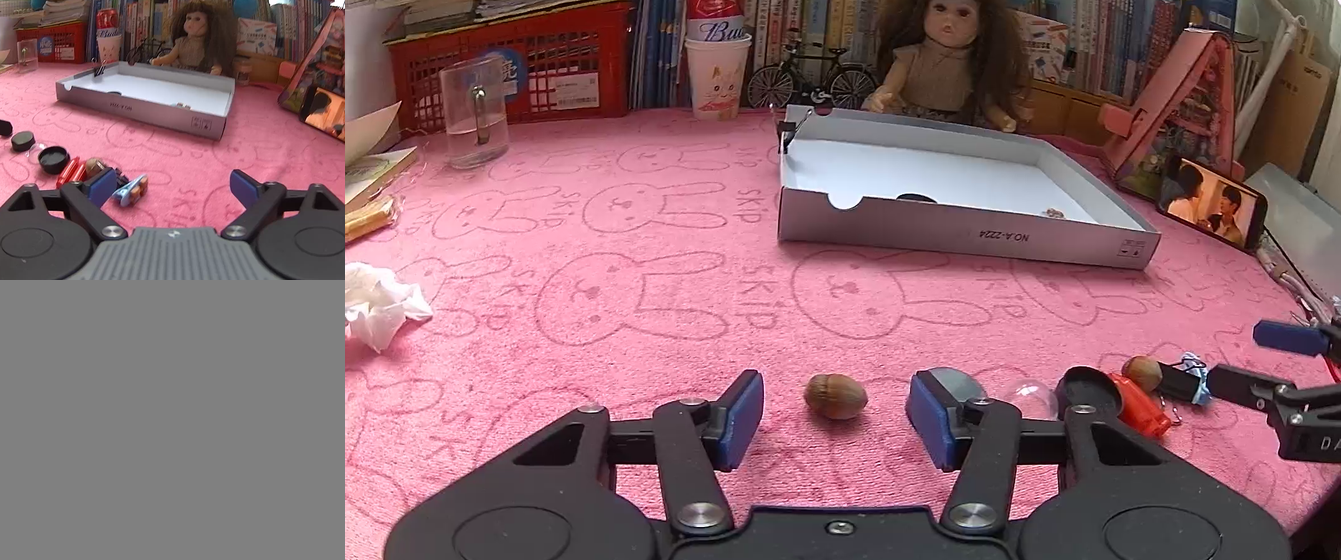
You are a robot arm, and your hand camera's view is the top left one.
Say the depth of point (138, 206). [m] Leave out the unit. 0.177
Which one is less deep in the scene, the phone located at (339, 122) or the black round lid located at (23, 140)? black round lid
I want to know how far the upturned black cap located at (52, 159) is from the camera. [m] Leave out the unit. 0.198
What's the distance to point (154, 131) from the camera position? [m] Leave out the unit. 0.290
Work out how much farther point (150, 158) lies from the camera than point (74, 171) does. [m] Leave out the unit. 0.047
